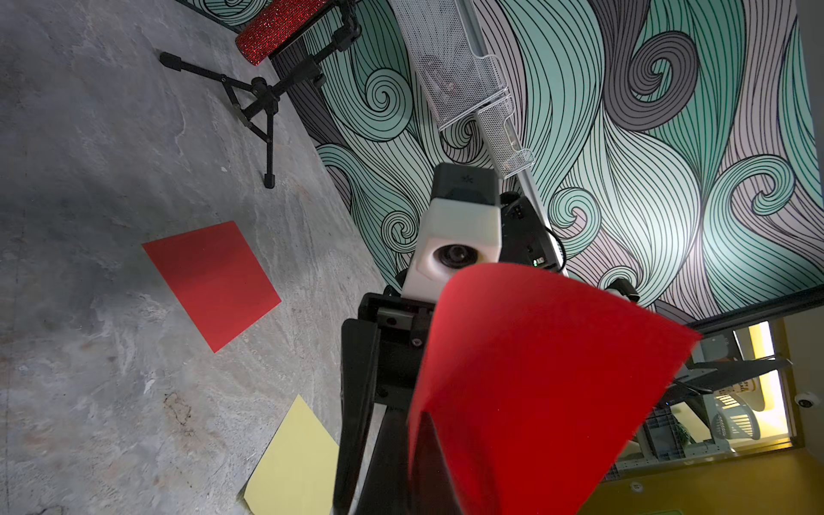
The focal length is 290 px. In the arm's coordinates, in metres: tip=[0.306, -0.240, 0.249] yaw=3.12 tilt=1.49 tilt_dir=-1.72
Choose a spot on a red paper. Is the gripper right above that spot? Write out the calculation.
Red paper: at (207, 265)
Going straight down, the gripper lands: below the picture
Offset right in the picture ~ -0.037 m
Offset up in the picture ~ 0.218 m
Picture right, in the arm's axes = (cos(yaw), sin(yaw)) = (cos(3.12), sin(3.12)) = (-1.000, 0.022)
Picture up, in the arm's axes = (-sin(yaw), cos(yaw)) = (-0.022, -1.000)
Move = offset right * picture right + offset up * picture up = -0.037 * (-1.000, 0.022) + 0.218 * (-0.022, -1.000) = (0.032, -0.219) m
Target = tip + move = (0.306, -0.240) + (0.032, -0.219) = (0.338, -0.459) m
Length of the move = sqrt(0.032**2 + (-0.219)**2) = 0.221 m
Lined up (within 0.02 m)? 0.221 >= 0.02, so no
